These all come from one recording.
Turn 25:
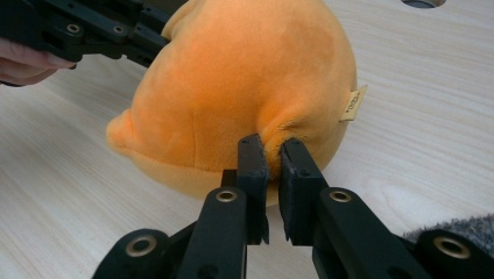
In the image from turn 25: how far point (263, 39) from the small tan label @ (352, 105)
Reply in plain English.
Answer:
Taking depth into account, point (263, 39) and the small tan label @ (352, 105) are 5.0 centimetres apart.
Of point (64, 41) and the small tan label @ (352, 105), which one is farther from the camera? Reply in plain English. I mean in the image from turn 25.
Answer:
As for the small tan label @ (352, 105) and point (64, 41), the farther away is point (64, 41).
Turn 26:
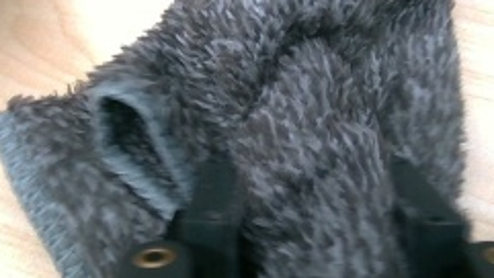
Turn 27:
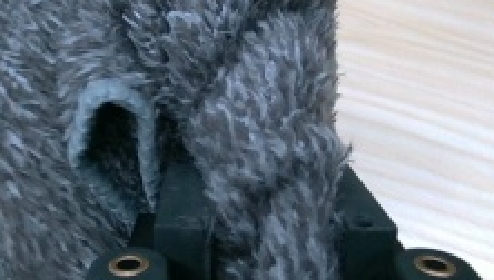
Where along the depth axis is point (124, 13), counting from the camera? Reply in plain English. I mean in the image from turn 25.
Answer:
Seen from the camera, point (124, 13) lies at a depth of 17.4 centimetres.
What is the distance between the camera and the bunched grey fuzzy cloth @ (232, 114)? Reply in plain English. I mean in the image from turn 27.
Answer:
The distance from the camera to the bunched grey fuzzy cloth @ (232, 114) is 8.1 centimetres.
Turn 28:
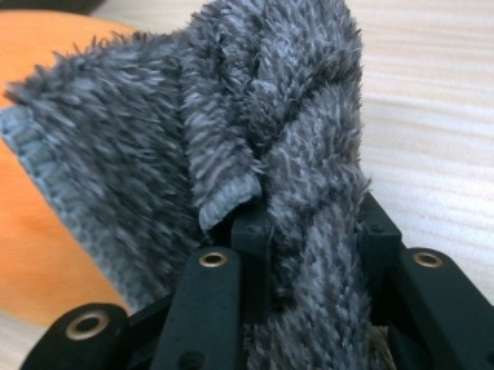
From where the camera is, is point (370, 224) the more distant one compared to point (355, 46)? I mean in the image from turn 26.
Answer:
No.
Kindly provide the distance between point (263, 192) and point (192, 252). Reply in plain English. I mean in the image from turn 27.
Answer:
The direct distance between point (263, 192) and point (192, 252) works out to 1.5 centimetres.
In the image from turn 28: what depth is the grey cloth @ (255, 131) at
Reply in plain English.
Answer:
The estimated depth of the grey cloth @ (255, 131) from the camera is 8.6 centimetres.
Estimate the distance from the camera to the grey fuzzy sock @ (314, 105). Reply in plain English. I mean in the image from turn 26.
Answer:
Judging by eye, the grey fuzzy sock @ (314, 105) is 9.1 centimetres from the camera.
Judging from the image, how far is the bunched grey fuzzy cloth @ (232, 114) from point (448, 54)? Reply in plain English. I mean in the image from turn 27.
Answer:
The vector from the bunched grey fuzzy cloth @ (232, 114) to point (448, 54) has a length of 22.5 centimetres.
